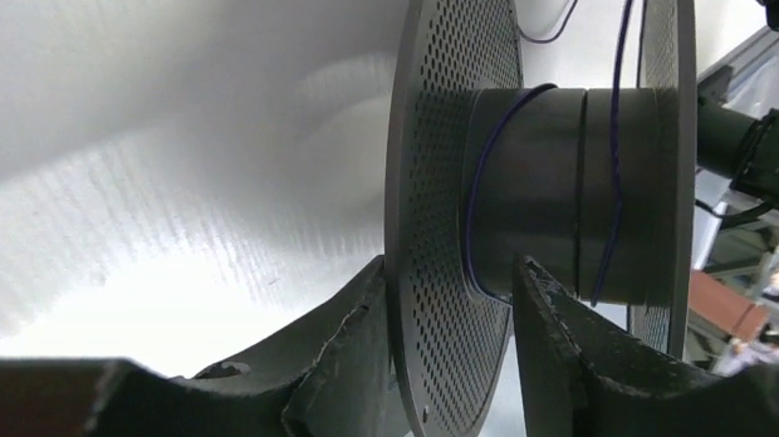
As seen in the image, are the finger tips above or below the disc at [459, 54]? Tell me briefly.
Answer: In the image, the finger tips are below the disc at [459, 54].
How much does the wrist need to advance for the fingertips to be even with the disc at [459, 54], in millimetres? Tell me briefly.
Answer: To be level with the disc at [459, 54], the gripper must still advance 55 millimetres.
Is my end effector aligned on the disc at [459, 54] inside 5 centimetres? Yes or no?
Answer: Yes
